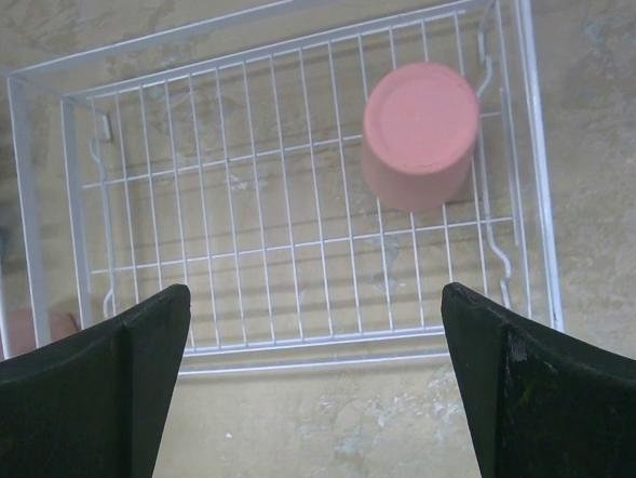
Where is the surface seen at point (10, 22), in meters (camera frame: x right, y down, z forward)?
(-0.353, -0.248, 0.486)

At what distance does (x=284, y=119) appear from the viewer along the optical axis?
420 mm

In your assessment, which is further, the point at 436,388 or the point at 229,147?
the point at 229,147

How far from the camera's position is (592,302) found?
364mm

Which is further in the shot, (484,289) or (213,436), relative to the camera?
(213,436)

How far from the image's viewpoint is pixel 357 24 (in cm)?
40.0

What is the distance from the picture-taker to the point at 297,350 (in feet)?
1.38

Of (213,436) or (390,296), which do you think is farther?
(213,436)

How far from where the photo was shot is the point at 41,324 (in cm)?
35.6

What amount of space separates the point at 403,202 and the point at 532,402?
24.9 centimetres

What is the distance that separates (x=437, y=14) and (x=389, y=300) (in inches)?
10.48

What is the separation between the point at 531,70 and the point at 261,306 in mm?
304

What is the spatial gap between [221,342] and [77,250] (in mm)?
184

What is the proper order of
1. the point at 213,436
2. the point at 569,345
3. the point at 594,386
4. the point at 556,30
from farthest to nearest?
the point at 213,436, the point at 556,30, the point at 569,345, the point at 594,386

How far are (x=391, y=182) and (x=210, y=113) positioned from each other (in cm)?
24.9

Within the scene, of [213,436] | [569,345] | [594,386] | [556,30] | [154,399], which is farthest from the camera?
[213,436]

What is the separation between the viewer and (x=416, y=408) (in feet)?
1.30

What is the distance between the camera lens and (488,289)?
0.38 m

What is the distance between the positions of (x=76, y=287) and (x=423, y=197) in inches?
15.61

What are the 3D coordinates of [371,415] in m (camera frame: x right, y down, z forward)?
(0.052, 0.170, 0.404)

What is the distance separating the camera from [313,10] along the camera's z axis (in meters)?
0.41

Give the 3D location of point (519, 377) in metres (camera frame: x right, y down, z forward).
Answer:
(0.044, 0.031, 0.092)

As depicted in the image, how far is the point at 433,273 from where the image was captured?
0.39m
